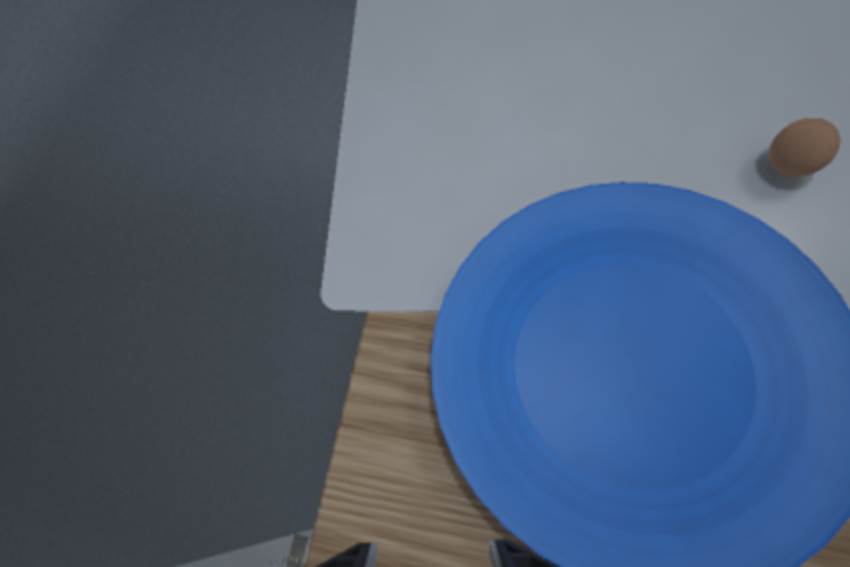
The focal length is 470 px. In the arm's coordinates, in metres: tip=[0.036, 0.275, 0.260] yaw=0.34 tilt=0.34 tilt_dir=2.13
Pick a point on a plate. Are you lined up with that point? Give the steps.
Plate: at (655, 390)
Where the gripper would land: (451, 516)
Error right in the image ≈ 0.138 m
Error up in the image ≈ 0.075 m
Image right, in the arm's axes = (cos(yaw), sin(yaw)) = (cos(0.34), sin(0.34)) = (0.943, 0.333)
Image up, in the arm's axes = (-sin(yaw), cos(yaw)) = (-0.333, 0.943)
Move = error right * image right + error up * image up = 0.138 * (0.943, 0.333) + 0.075 * (-0.333, 0.943) = (0.105, 0.117) m
Target = tip + move = (0.036, 0.275) + (0.105, 0.117) = (0.141, 0.392) m
Distance to move = sqrt(0.105^2 + 0.117^2) = 0.157 m
Lined up (within 0.02 m)? 0.157 >= 0.02, so no
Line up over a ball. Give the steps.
Ball: at (804, 147)
Where the gripper would land: (451, 516)
Error right in the image ≈ 0.253 m
Error up in the image ≈ 0.235 m
Image right, in the arm's axes = (cos(yaw), sin(yaw)) = (cos(0.34), sin(0.34)) = (0.943, 0.333)
Image up, in the arm's axes = (-sin(yaw), cos(yaw)) = (-0.333, 0.943)
Move = error right * image right + error up * image up = 0.253 * (0.943, 0.333) + 0.235 * (-0.333, 0.943) = (0.160, 0.306) m
Target = tip + move = (0.036, 0.275) + (0.160, 0.306) = (0.196, 0.581) m
Distance to move = sqrt(0.160^2 + 0.306^2) = 0.345 m
Lined up before moving (within 0.02 m)? 0.345 >= 0.02, so no
